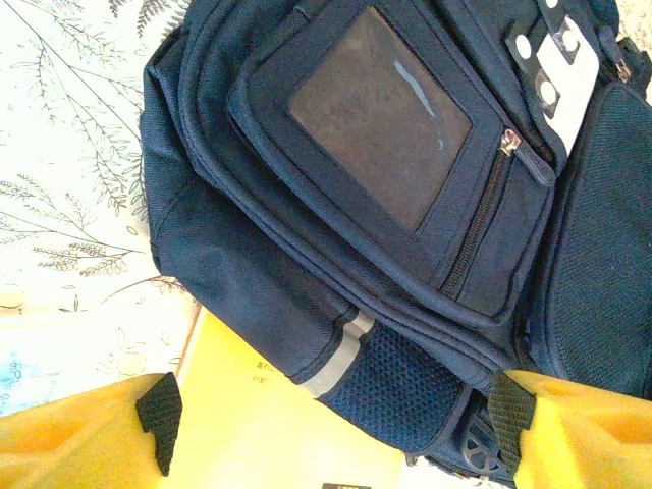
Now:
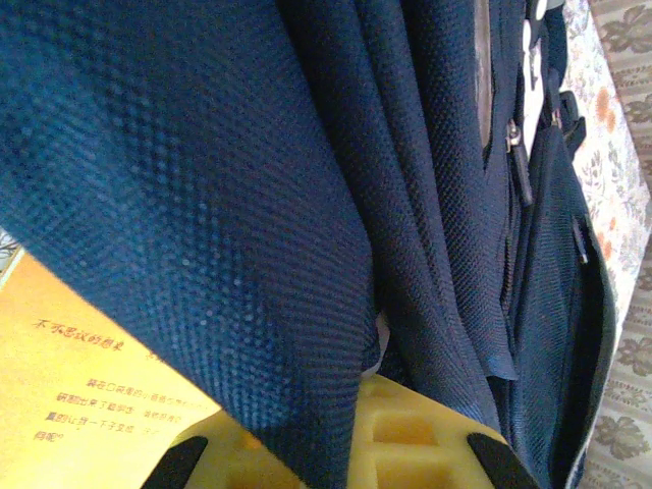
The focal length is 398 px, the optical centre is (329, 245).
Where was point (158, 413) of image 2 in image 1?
hidden
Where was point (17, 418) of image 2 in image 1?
[240, 366]
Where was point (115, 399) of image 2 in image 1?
hidden
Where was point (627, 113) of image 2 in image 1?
out of view
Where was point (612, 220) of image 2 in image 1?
out of view
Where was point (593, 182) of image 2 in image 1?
out of view
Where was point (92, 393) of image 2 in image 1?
hidden
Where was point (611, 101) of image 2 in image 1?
out of view
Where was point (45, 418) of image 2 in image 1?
[256, 366]
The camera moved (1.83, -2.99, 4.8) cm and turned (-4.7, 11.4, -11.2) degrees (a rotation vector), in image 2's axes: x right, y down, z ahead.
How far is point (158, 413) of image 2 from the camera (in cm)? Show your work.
Same point in image 1: hidden, so can't triangulate
Estimated depth ≈ 16.8 cm
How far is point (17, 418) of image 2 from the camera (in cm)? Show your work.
Same point in image 1: (240, 366)
Lens distortion: small
Corrected for the turn = (240, 366) rotated by (4.7, -11.4, 11.2) degrees = (135, 310)
Parallax in x = 135 − 17 = 118 px
Pixels from centre = 135 − 329 = -194 px
Depth = (focal length × move right − pixels from centre × move ahead) / parallax = (398 × 1.83 − (-194) × 4.8) / 118 = (728.34 − (-931.2)) / 118 = 1659.54 / 118 = 14.1 cm
